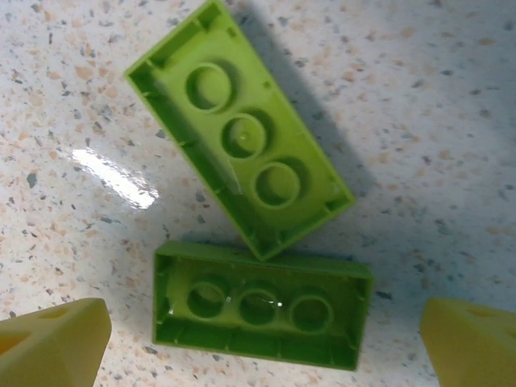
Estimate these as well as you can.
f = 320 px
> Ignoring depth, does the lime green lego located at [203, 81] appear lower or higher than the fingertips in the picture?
higher
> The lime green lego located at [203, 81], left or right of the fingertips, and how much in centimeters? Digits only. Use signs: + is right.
-1.7
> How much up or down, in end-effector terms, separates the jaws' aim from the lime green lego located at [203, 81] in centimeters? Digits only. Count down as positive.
-6.2
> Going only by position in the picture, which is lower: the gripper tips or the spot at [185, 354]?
the spot at [185, 354]
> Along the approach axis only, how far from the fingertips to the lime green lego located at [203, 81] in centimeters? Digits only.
2.5
